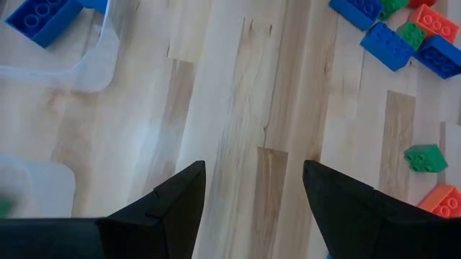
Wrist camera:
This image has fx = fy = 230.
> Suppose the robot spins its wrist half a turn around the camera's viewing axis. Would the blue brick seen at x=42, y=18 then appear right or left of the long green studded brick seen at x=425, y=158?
Right.
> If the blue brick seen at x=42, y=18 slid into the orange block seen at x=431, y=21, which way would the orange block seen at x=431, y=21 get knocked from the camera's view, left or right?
Right.
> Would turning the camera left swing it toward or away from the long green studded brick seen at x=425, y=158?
Away from.
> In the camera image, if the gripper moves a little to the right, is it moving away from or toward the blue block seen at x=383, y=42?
Toward.
